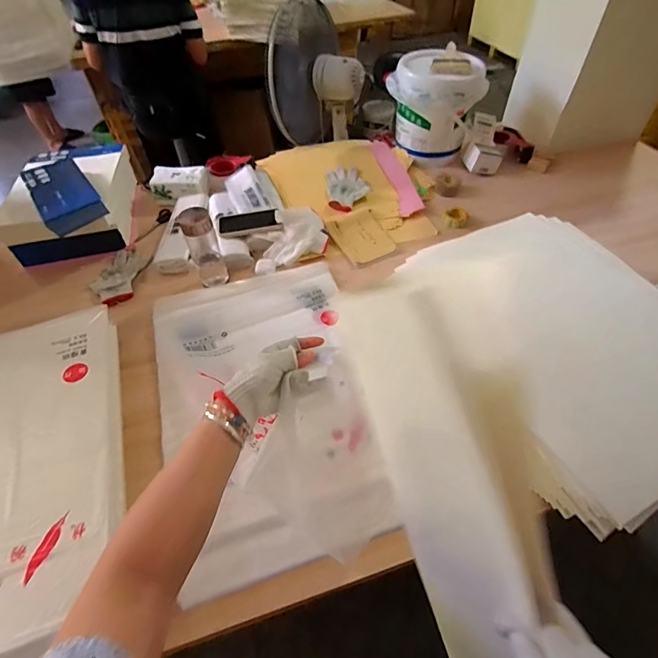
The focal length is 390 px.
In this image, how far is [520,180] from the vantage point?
3.913ft

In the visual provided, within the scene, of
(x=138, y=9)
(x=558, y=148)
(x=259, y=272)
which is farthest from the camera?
(x=138, y=9)

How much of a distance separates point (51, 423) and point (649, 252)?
129.1 cm

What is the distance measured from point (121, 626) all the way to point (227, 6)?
8.787ft

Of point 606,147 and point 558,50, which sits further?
point 606,147

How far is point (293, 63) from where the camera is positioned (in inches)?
49.57

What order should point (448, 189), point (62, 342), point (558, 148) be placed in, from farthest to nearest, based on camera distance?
1. point (558, 148)
2. point (448, 189)
3. point (62, 342)

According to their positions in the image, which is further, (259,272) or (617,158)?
(617,158)

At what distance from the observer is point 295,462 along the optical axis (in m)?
0.656

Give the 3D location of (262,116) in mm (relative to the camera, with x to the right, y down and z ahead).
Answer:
(-395, -1256, 2334)

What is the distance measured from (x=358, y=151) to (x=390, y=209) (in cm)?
31.5

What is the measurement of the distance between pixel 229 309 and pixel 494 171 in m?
0.931

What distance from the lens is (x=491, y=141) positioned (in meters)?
1.239

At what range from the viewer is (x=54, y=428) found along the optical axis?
619 mm

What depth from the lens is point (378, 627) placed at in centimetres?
110.3

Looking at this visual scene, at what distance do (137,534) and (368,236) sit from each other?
2.781 feet

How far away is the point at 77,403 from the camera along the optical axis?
0.645 meters

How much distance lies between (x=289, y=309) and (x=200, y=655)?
3.140 feet

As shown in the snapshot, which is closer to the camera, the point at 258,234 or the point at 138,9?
the point at 258,234

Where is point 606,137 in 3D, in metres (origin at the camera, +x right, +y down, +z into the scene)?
(0.907, -0.627, 1.290)

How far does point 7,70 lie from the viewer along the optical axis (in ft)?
6.057

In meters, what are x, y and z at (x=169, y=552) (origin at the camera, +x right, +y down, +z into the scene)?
(-0.144, 0.201, 0.355)

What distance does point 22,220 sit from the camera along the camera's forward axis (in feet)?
3.132
